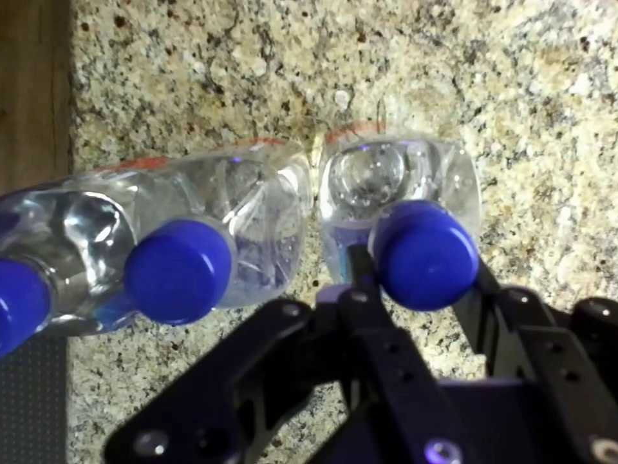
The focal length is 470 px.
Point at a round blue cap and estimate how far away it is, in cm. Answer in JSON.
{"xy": [179, 263], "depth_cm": 13.7}
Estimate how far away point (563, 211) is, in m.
0.316
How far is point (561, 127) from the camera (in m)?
0.301
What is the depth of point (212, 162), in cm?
18.2
